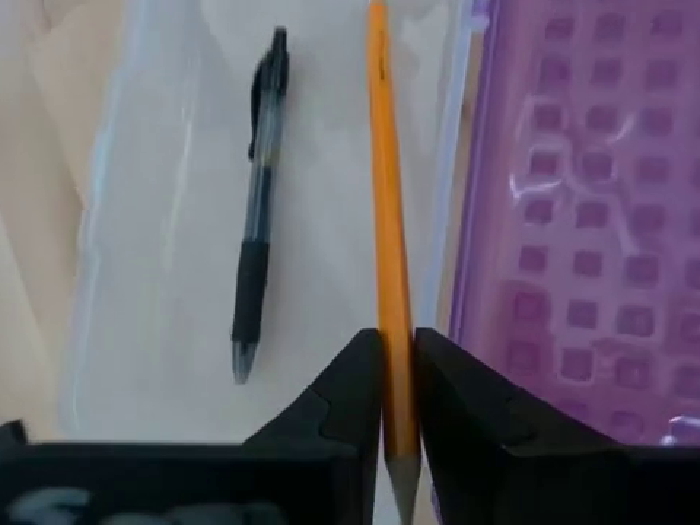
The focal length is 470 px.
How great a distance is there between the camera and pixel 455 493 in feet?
0.252

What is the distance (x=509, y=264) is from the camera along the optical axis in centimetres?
16.0

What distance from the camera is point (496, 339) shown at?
159 mm

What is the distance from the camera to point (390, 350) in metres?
0.097

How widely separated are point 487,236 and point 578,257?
1.16 inches

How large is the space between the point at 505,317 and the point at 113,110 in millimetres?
197

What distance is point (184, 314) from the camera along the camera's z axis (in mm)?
197

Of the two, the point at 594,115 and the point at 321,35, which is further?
the point at 321,35

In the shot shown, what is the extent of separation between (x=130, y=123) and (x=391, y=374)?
186mm

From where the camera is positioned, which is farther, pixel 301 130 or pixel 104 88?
pixel 104 88

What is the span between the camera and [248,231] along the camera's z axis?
0.183 meters

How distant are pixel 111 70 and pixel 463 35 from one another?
0.163 metres

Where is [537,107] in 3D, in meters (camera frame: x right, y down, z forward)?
(0.065, -0.054, 0.162)

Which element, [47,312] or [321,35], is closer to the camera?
[321,35]

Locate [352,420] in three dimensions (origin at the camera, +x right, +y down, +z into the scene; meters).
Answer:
(0.000, 0.021, 0.064)

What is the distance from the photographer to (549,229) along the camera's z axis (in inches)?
6.20

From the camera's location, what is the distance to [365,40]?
0.184m
